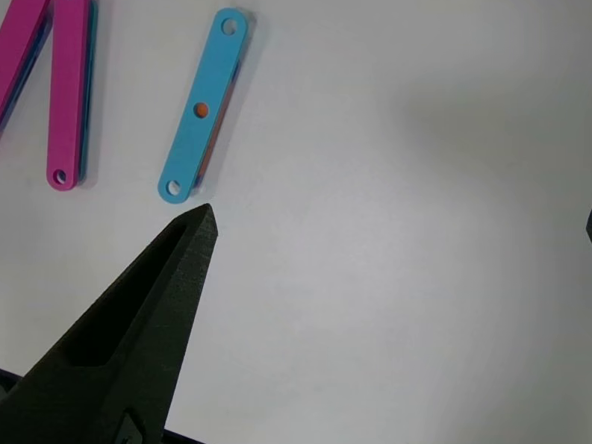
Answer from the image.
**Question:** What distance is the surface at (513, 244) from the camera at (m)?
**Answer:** 0.271

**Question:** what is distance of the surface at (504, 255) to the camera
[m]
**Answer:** 0.274

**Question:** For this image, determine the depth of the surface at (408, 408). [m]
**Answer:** 0.304

